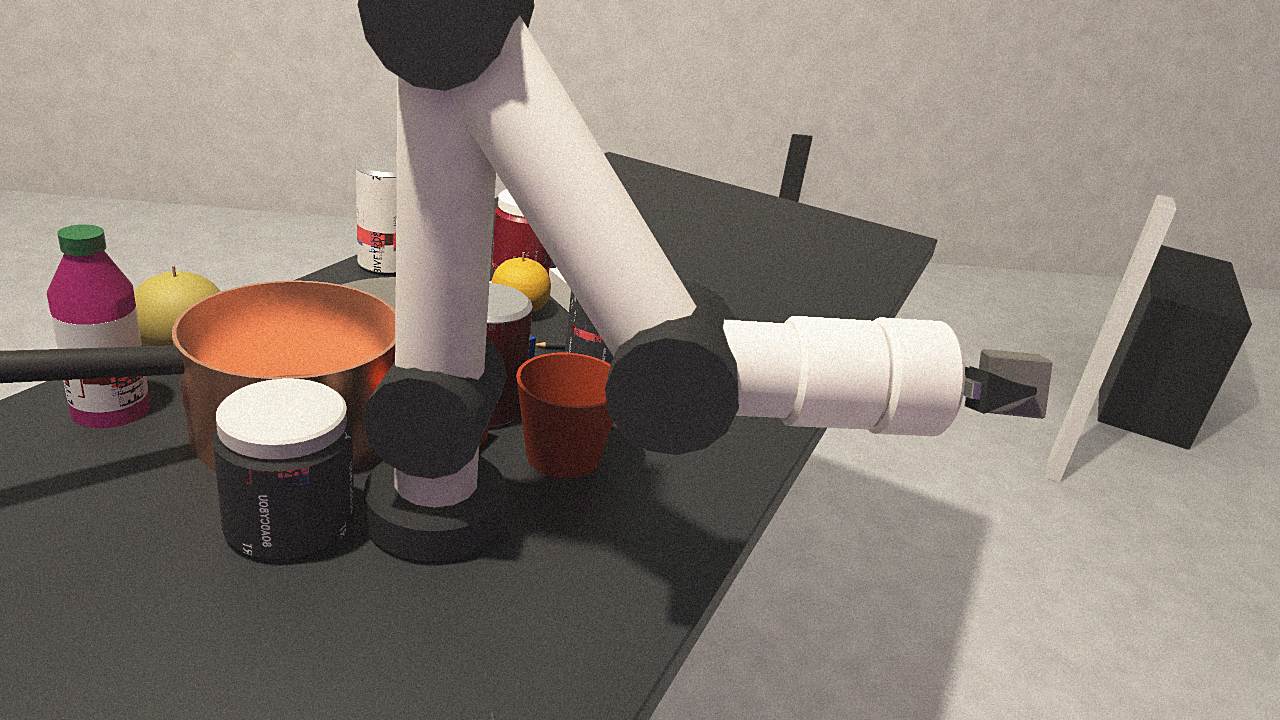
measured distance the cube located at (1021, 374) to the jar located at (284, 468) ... 472 mm
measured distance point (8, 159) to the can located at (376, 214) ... 3077 mm
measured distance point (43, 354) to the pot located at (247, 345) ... 190 mm
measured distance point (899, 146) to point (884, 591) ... 2213 mm
